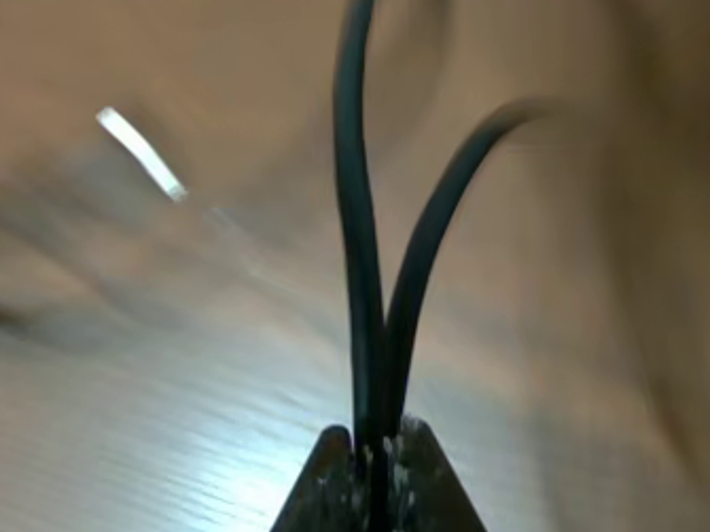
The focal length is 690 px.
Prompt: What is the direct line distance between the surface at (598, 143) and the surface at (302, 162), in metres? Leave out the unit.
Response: 0.084

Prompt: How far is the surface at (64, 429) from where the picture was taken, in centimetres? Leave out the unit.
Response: 22.7

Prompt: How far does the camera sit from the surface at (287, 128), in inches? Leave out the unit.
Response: 8.0

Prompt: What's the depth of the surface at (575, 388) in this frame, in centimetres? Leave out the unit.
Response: 18.8

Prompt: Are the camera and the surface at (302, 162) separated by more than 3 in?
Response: yes

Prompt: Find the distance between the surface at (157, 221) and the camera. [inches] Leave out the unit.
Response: 8.5

